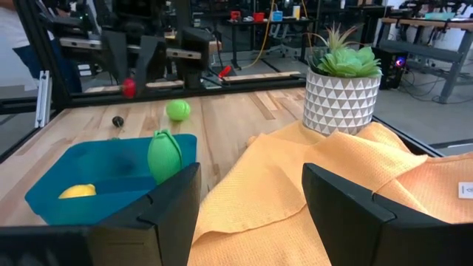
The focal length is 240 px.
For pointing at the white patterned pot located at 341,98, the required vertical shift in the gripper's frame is down.
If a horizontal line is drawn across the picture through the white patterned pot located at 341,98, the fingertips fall below it.
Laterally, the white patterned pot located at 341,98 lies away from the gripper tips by 17.2 cm to the right.
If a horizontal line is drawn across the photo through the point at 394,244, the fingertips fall above it.
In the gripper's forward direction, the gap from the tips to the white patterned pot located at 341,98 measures 31.5 cm.
